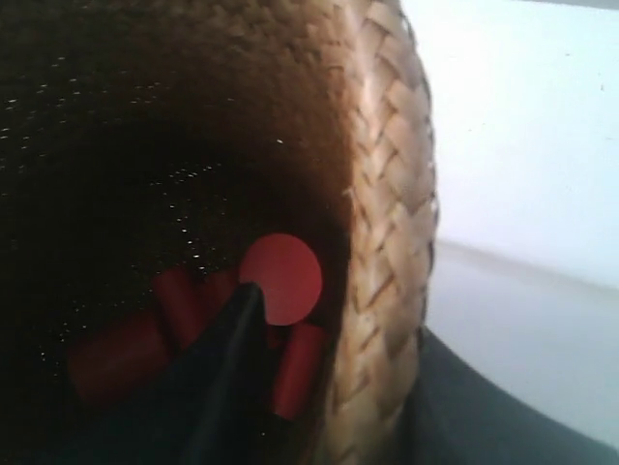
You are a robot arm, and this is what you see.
[INFO] point (528, 83) depth (from camera): 0.438 meters
[INFO] point (496, 369) depth (from camera): 0.339 meters
[INFO] point (474, 330) depth (from camera): 0.353 meters
